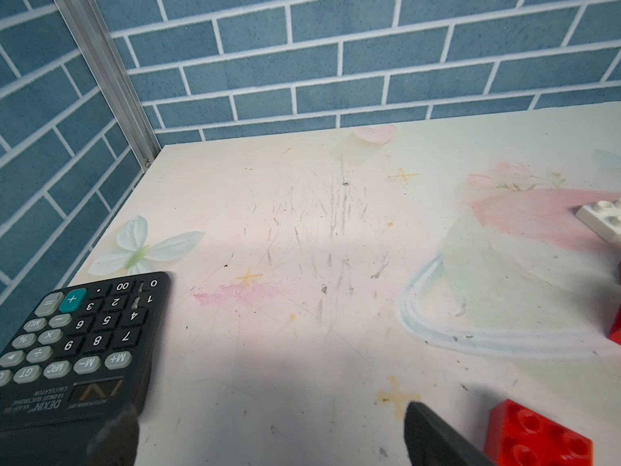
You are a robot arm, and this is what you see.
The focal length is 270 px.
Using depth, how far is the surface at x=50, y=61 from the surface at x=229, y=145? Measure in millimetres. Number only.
223
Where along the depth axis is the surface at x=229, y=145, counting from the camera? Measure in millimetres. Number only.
406
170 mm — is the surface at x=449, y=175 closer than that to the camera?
no
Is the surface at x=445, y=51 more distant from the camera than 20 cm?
yes
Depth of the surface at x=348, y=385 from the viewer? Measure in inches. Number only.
6.7
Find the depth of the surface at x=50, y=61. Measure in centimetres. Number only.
29.4
